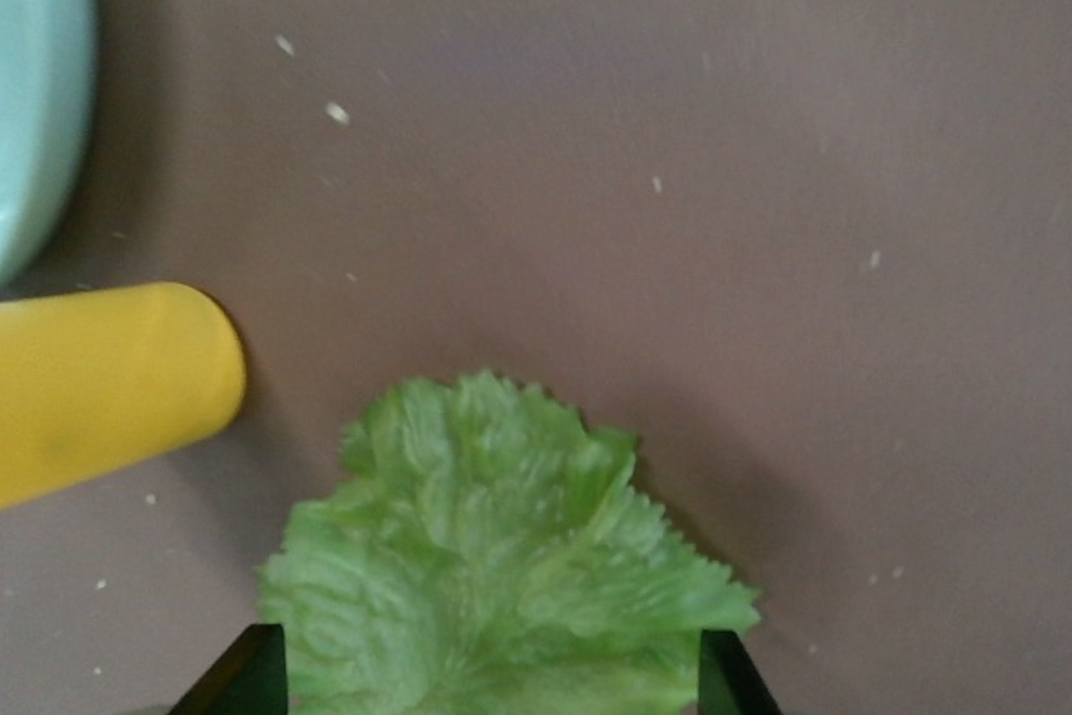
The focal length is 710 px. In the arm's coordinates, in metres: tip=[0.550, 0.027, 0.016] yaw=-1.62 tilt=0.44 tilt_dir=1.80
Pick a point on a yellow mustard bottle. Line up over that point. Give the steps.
Yellow mustard bottle: pixel (84, 395)
Where the gripper would land: (510, 629)
Error right in the image ≈ -0.087 m
Error up in the image ≈ 0.059 m
Image right, in the arm's axes = (cos(yaw), sin(yaw)) = (cos(-1.62), sin(-1.62)) = (-0.049, -0.999)
Image up, in the arm's axes = (-sin(yaw), cos(yaw)) = (0.999, -0.049)
Move = error right × image right + error up × image up = -0.087 × (-0.049, -0.999) + 0.059 × (0.999, -0.049) = (0.063, 0.084) m
Goal = tip + move = (0.550, 0.027) + (0.063, 0.084) = (0.613, 0.111) m
Distance to move = √(0.063² + 0.084²) = 0.105 m
Lined up before moving (within 0.02 m)? 0.105 ≥ 0.02, so no
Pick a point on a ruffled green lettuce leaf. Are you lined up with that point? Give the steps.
Ruffled green lettuce leaf: pixel (494, 619)
Where the gripper would land: (510, 629)
Error right in the image ≈ -0.005 m
Error up in the image ≈ 0.002 m
Image right, in the arm's axes = (cos(yaw), sin(yaw)) = (cos(-1.62), sin(-1.62)) = (-0.049, -0.999)
Image up, in the arm's axes = (-sin(yaw), cos(yaw)) = (0.999, -0.049)
Move = error right × image right + error up × image up = -0.005 × (-0.049, -0.999) + 0.002 × (0.999, -0.049) = (0.002, 0.005) m
Goal = tip + move = (0.550, 0.027) + (0.002, 0.005) = (0.552, 0.032) m
Distance to move = √(0.002² + 0.005²) = 0.005 m
Lined up (within 0.02 m)? 0.005 < 0.02, so yes
